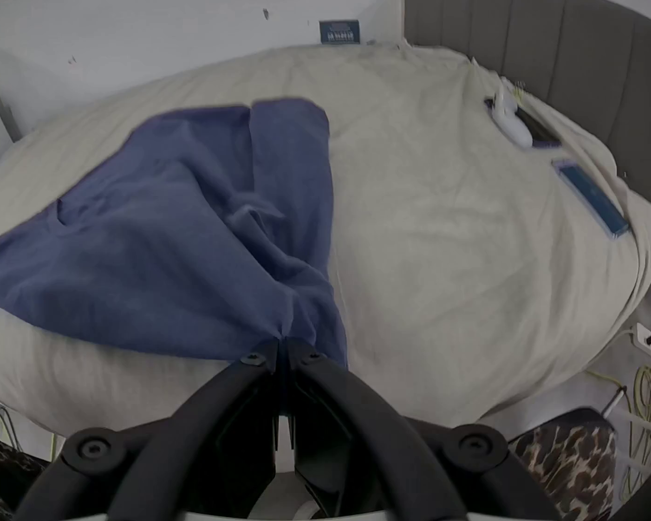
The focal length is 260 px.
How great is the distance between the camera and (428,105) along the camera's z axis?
362mm

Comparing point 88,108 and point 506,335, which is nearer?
point 506,335

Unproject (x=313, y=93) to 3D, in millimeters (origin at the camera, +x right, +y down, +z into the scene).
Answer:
(-13, -299, 410)

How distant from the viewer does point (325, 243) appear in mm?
198

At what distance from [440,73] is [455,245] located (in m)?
0.516

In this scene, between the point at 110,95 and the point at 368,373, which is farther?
the point at 110,95

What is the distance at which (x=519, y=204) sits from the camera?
0.766ft

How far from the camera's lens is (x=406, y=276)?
7.69 inches

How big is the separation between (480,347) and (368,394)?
13.8 centimetres

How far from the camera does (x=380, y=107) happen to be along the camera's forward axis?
0.358m

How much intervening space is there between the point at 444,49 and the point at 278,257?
82.3 centimetres

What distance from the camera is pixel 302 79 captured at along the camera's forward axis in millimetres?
470

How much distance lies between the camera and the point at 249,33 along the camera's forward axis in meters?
0.781

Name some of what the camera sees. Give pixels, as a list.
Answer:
- grey headboard [566,71]
- shirt [154,236]

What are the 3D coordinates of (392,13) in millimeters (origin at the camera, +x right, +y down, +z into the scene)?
(349, -1054, 792)

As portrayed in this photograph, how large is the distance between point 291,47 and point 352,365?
47.07 inches

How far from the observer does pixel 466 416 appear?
143 millimetres

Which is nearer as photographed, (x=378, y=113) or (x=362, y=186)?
(x=362, y=186)
